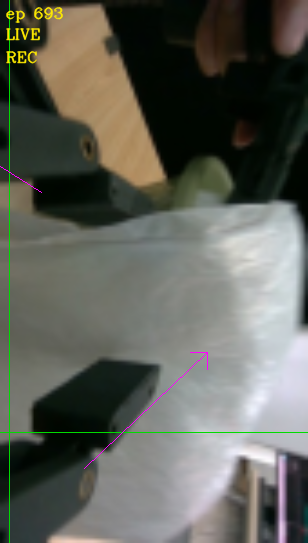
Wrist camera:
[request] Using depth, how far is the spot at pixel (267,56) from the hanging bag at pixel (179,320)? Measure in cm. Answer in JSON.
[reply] {"value_cm": 14.2}
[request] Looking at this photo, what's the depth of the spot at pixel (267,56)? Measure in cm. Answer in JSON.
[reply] {"value_cm": 14.2}
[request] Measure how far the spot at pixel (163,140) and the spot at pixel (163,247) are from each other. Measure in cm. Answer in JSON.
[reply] {"value_cm": 130.1}
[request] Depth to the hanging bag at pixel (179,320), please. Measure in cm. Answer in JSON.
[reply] {"value_cm": 11.3}
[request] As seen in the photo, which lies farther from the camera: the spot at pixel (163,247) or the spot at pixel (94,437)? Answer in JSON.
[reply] {"value": "spot at pixel (163,247)"}
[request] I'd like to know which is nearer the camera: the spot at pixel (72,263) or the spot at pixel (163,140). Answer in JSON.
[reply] {"value": "spot at pixel (72,263)"}
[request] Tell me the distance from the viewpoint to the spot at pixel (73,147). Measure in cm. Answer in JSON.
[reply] {"value_cm": 6.1}
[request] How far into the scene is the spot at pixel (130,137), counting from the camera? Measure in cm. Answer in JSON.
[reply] {"value_cm": 48.5}
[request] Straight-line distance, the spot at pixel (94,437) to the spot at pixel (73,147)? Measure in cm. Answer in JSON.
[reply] {"value_cm": 7.0}
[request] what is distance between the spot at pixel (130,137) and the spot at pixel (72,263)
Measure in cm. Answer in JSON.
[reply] {"value_cm": 44.8}
